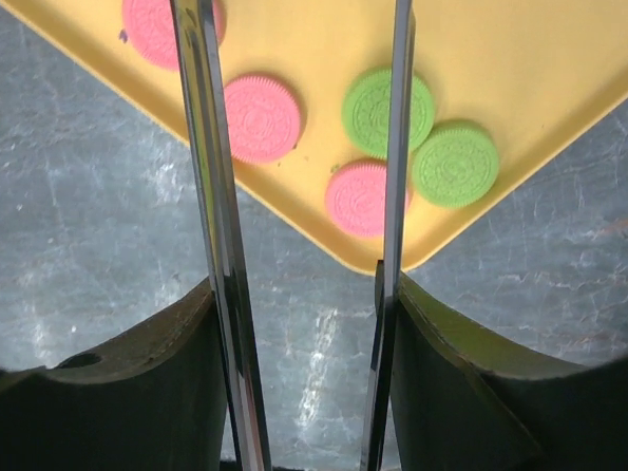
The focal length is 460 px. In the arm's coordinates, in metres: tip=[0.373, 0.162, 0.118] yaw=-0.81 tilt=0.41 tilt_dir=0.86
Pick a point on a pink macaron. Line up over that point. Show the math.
Pink macaron: pixel (354, 195)
Where the gripper would land: (317, 161)
Gap right in the image ≈ 0.020 m
Gap up in the image ≈ -0.017 m
Image right, in the arm's axes = (cos(yaw), sin(yaw)) = (cos(-0.81), sin(-0.81)) = (0.689, -0.724)
Image up, in the arm's axes = (-sin(yaw), cos(yaw)) = (0.724, 0.689)
Move = gap right · image right + gap up · image up = 0.020 · (0.689, -0.724) + (-0.017) · (0.724, 0.689) = (0.001, -0.026) m
New position = tip + move = (0.373, 0.162) + (0.001, -0.026) = (0.374, 0.136) m
Distance to move = √(0.001² + (-0.026)²) = 0.026 m
Lined up before moving (within 0.02 m)? 0.026 ≥ 0.02, so no
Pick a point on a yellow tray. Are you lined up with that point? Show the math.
Yellow tray: pixel (547, 37)
Where the gripper would land: (317, 161)
Gap right in the image ≈ 0.105 m
Gap up in the image ≈ 0.063 m
Image right, in the arm's axes = (cos(yaw), sin(yaw)) = (cos(-0.81), sin(-0.81)) = (0.689, -0.724)
Image up, in the arm's axes = (-sin(yaw), cos(yaw)) = (0.724, 0.689)
Move = gap right · image right + gap up · image up = 0.105 · (0.689, -0.724) + 0.063 · (0.724, 0.689) = (0.118, -0.033) m
New position = tip + move = (0.373, 0.162) + (0.118, -0.033) = (0.491, 0.129) m
Distance to move = √(0.118² + (-0.033)²) = 0.123 m
Lined up (within 0.02 m)? 0.123 ≥ 0.02, so no
